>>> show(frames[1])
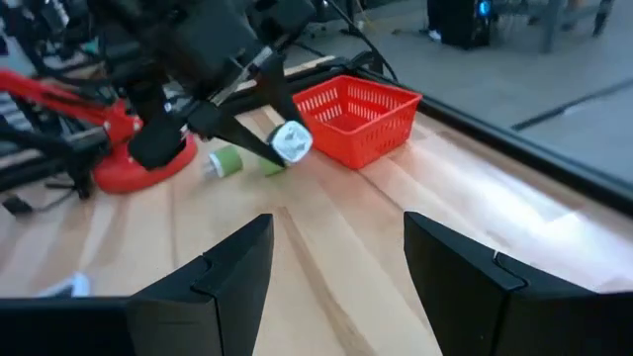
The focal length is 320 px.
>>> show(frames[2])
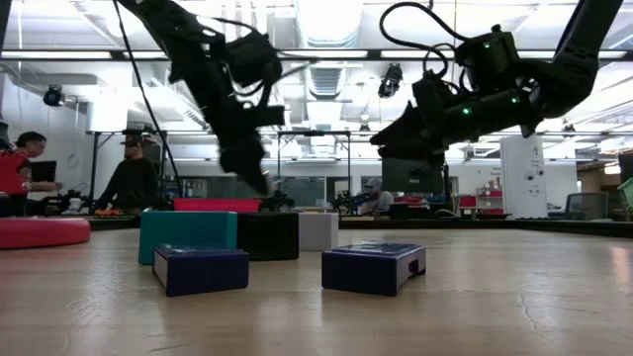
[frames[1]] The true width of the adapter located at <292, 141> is 31 millimetres.
